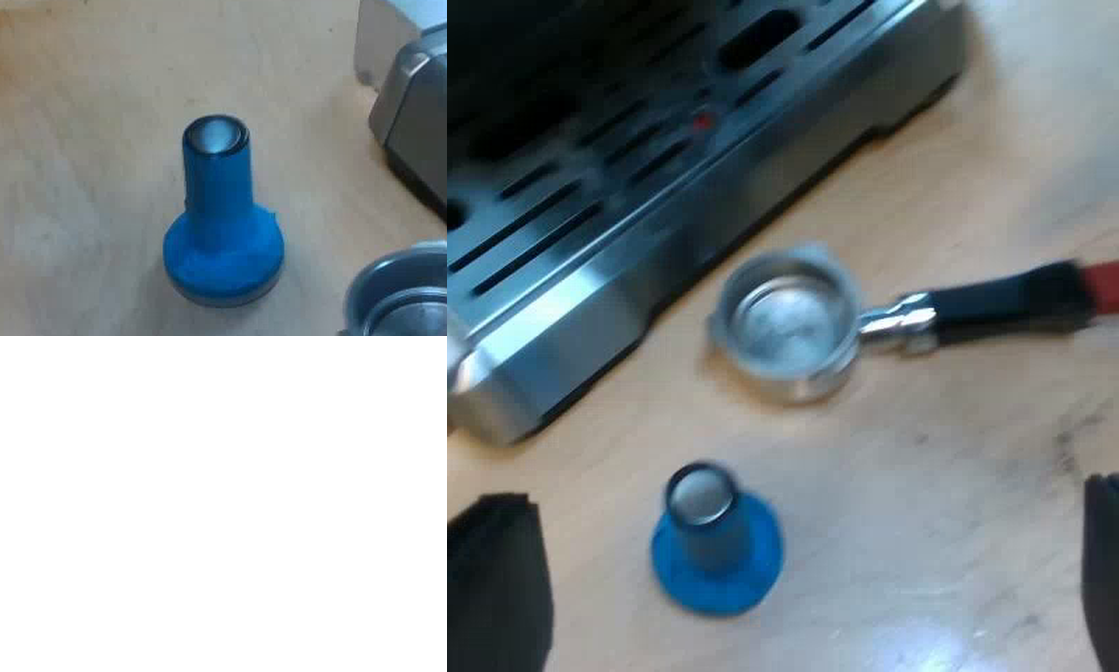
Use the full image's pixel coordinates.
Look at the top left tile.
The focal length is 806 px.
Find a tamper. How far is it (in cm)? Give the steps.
Pixel: (220, 217)
Edge pixels: (223, 115), (223, 306)
Size in pixels = 306 − 115 = 191 px
True size ≈ 7.7 cm
Depth = focal length × true size / size in pixels = 806 × 7.7 / 191 = 32.5 cm
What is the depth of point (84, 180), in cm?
38.5
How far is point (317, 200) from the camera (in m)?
0.366
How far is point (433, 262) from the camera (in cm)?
29.2
